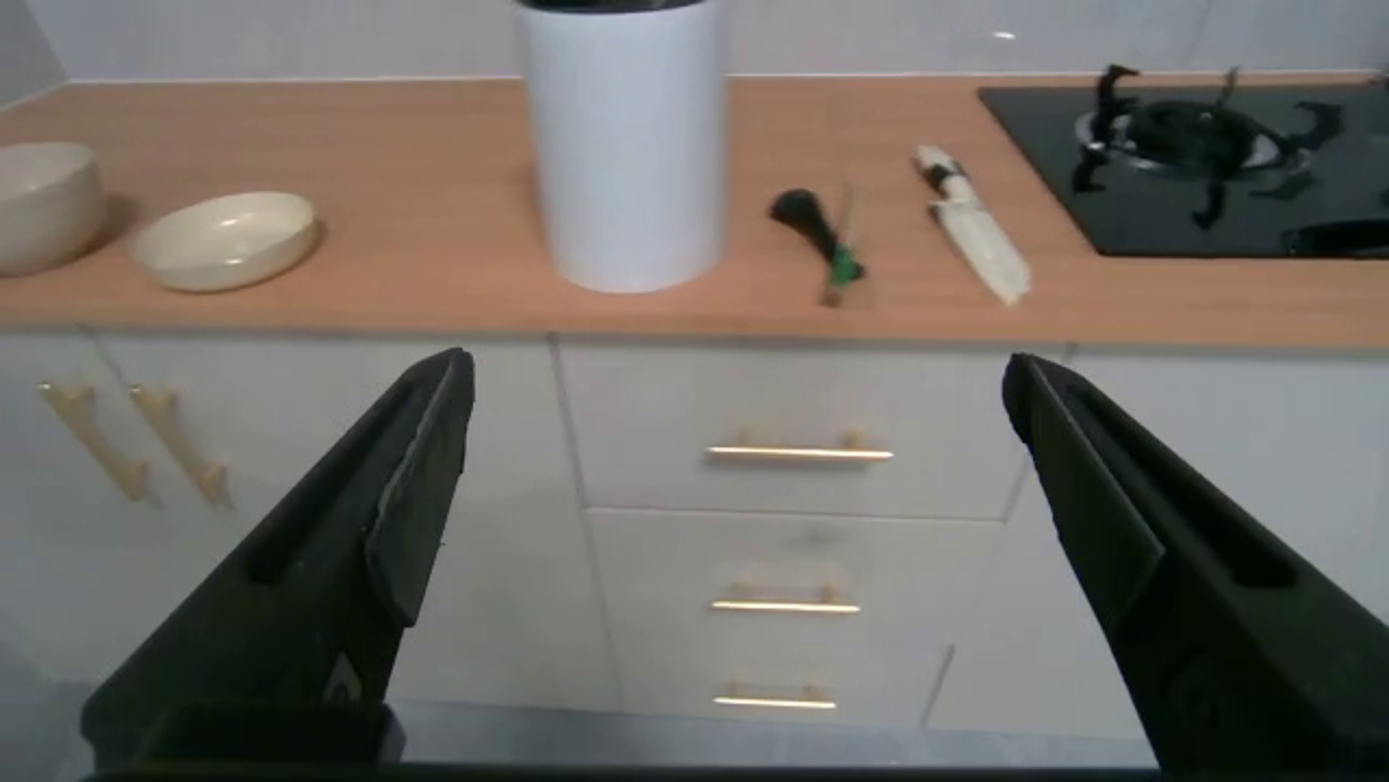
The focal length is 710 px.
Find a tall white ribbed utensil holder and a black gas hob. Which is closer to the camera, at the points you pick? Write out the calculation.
Tall white ribbed utensil holder: pixel (623, 55), depth ≈ 41.6 cm
Black gas hob: pixel (1194, 172), depth ≈ 66.0 cm
Comparison: 41.6 < 66.0
Closer to the camera: tall white ribbed utensil holder
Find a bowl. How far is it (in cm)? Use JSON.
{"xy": [51, 181], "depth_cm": 54.1}
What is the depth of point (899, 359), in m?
0.53
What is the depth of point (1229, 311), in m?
0.51
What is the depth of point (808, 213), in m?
0.58
